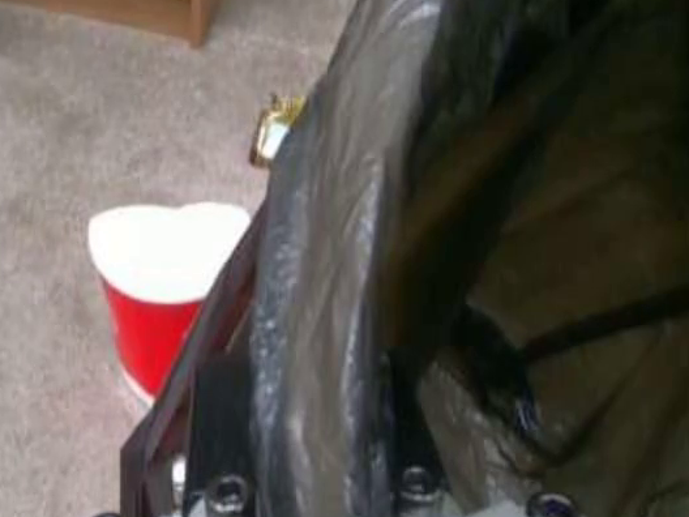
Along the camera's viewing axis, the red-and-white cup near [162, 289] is 19.4 inches out.
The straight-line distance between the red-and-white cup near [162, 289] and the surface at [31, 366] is 6.6 inches.
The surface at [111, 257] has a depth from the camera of 19.5 inches.
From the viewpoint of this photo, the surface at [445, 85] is 4.9 inches away.
